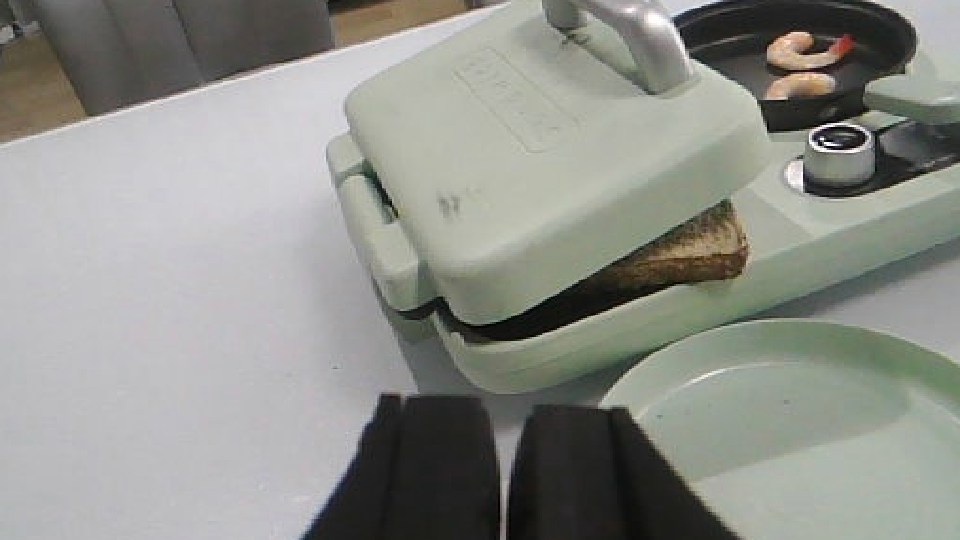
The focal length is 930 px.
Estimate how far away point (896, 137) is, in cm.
49.0
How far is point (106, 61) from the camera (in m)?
1.55
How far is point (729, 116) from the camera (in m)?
0.40
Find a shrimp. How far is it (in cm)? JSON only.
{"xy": [800, 84], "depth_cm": 55.8}
